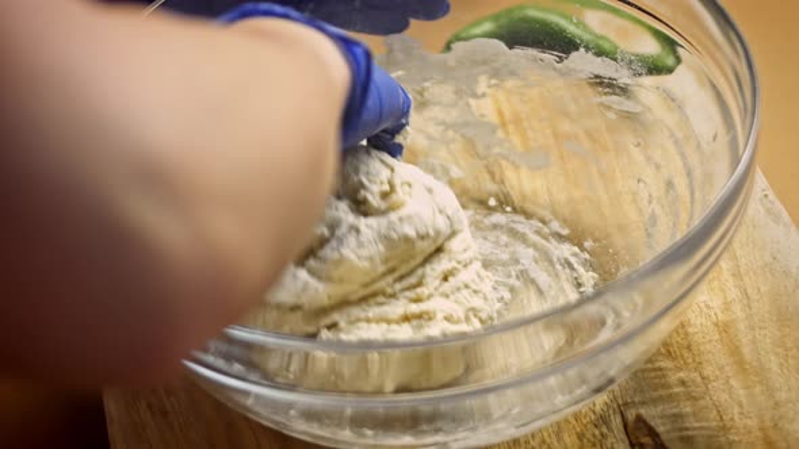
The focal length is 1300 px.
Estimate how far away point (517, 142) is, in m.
0.791
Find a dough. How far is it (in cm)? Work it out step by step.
Location: (385, 261)
Opposite edges: (249, 321), (469, 231)
Size in the image = sqrt((469 - 249)**2 + (321 - 231)**2) = 238 px
Actual size ~ 12.0 cm
Distance = focal length * actual size / size in the image = 1300 * 12.0 / 238 = 65.5 cm
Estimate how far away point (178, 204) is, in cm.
44.6
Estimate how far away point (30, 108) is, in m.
0.439
